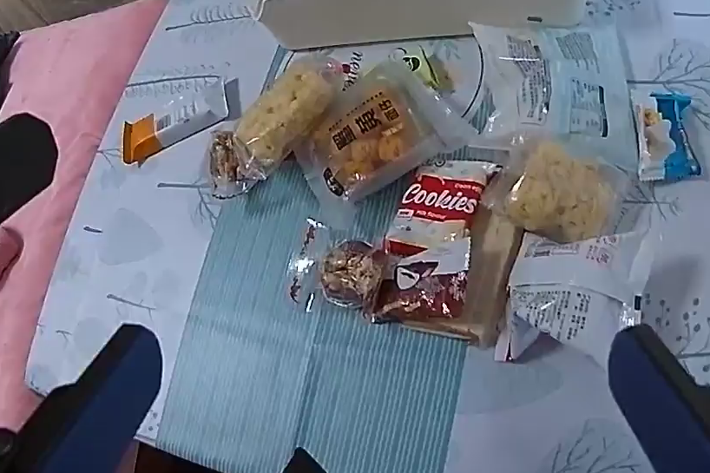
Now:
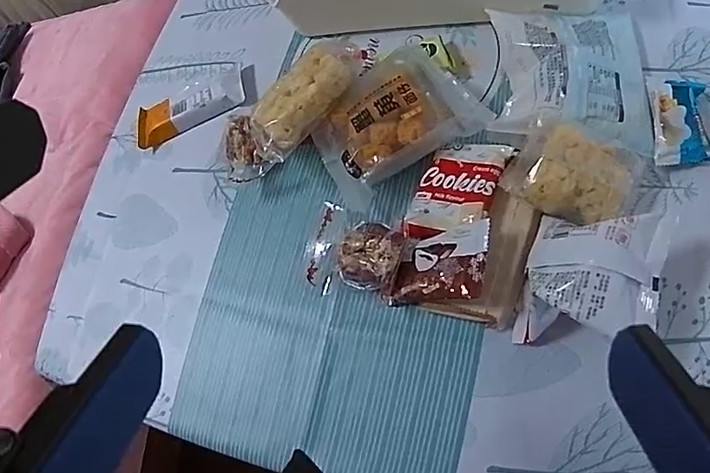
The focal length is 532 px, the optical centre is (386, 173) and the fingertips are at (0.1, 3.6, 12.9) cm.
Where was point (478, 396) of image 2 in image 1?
[461, 413]
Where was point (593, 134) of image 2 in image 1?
[576, 152]
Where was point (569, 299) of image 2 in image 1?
[550, 318]
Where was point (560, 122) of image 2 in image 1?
[543, 139]
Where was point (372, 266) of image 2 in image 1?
[354, 285]
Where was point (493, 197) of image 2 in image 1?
[475, 215]
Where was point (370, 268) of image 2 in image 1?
[351, 286]
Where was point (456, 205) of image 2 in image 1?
[438, 222]
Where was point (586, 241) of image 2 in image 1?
[567, 261]
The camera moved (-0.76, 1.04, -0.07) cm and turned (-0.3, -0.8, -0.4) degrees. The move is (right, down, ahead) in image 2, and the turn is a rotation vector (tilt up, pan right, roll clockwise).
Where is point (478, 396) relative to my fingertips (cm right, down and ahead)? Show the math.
Match in image 1: (461, 413)
Lens distortion: too large to triangulate
Depth ~ 32.3 cm
Right of the camera ~ 6.0 cm
Down from the camera ~ 14.6 cm
Offset = (right, down, depth) - fingertips = (6.0, 14.6, 32.3) - (0.1, 3.6, 12.9) = (5.9, 11.0, 19.4) cm
Would the fingertips close on that exact spot? no
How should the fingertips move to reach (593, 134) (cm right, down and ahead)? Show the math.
Match in image 1: (576, 152)
Lens distortion: too large to triangulate
Depth ~ 33.5 cm
Right of the camera ~ 13.8 cm
Down from the camera ~ -2.6 cm
Offset = (right, down, depth) - fingertips = (13.8, -2.6, 33.5) - (0.1, 3.6, 12.9) = (13.7, -6.2, 20.6) cm
Would the fingertips close on that exact spot? no
